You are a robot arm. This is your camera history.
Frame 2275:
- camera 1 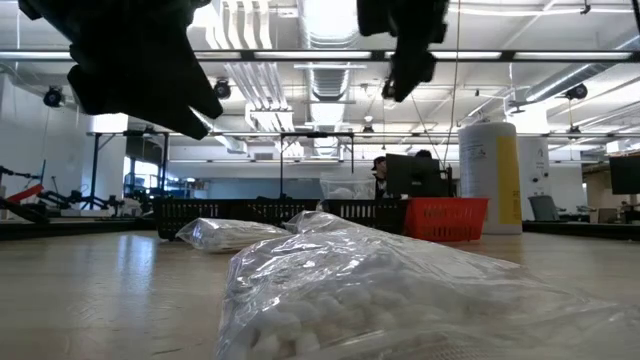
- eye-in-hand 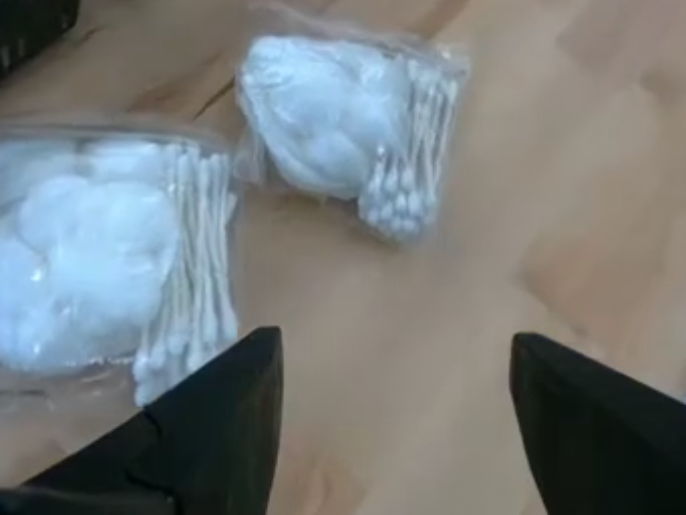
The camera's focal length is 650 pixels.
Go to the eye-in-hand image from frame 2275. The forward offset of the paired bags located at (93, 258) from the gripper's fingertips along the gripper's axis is 3.1 inches.
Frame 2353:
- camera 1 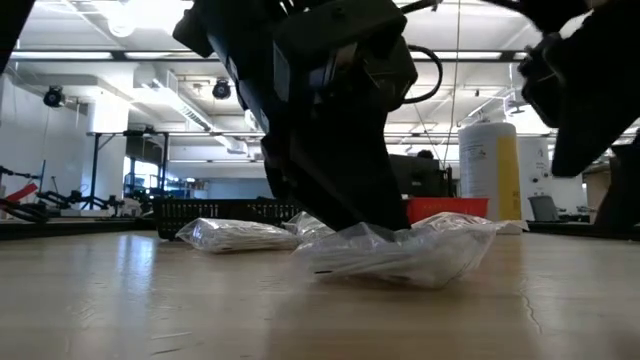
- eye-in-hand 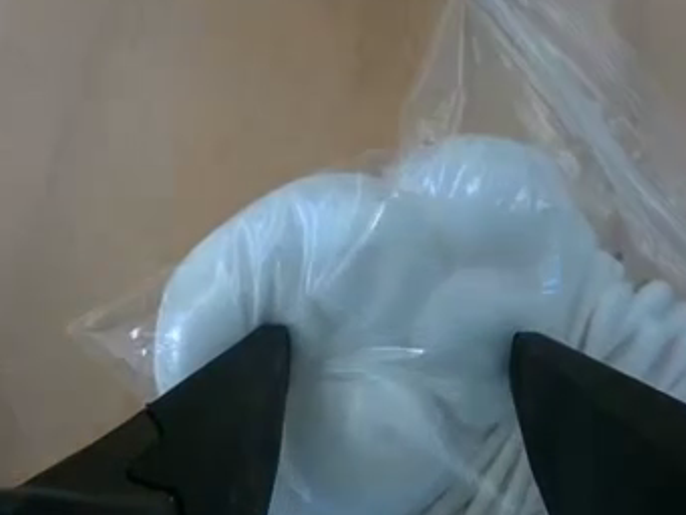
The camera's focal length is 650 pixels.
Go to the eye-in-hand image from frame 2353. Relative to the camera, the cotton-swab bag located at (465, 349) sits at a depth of 4.1 inches.
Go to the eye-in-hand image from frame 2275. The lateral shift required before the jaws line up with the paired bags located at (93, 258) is 3.2 inches to the left.
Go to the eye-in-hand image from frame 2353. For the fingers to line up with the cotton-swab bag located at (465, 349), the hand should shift 0.4 inches to the right.
